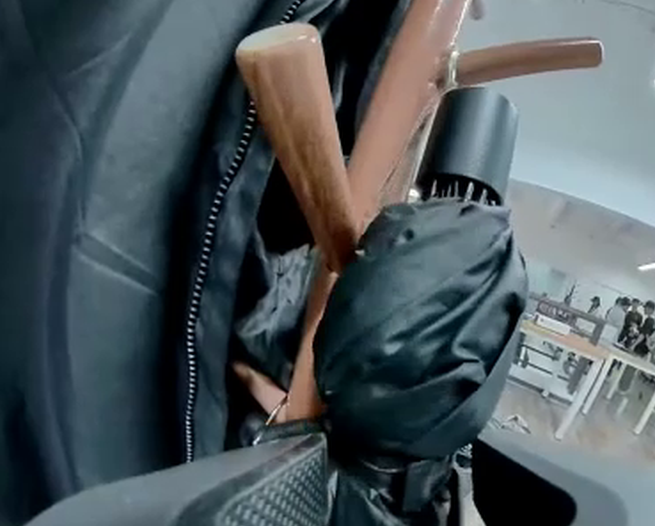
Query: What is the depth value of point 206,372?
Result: 124 mm
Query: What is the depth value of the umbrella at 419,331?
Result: 82 mm
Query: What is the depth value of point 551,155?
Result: 2378 mm
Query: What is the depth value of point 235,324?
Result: 152 mm
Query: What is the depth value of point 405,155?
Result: 126 mm
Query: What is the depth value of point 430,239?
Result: 90 mm
